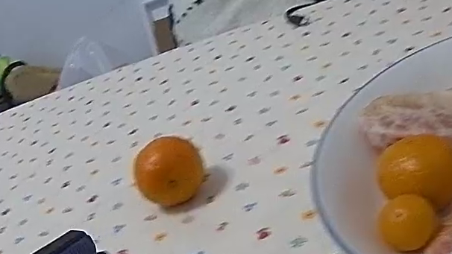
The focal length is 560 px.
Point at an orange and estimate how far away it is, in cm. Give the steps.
Location: (170, 170)
Edge pixels: (143, 195), (194, 145)
Apparent size = √((194 - 143)² + (195 - 145)²) = 71 px
Actual size ≈ 4.3 cm
Distance from the camera = focal length × actual size / apparent size = 560 × 4.3 / 71 = 33.9 cm
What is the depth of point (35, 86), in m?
1.79
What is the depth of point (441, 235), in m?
0.21
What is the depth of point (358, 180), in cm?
25.8
